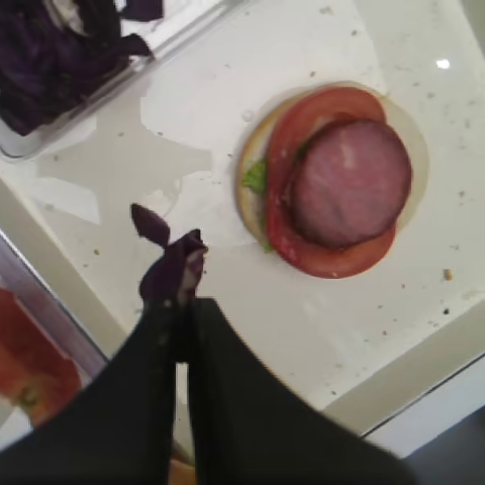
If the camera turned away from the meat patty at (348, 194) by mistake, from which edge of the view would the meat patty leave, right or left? Right
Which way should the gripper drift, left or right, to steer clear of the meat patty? Left
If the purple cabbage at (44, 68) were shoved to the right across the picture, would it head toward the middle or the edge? The middle
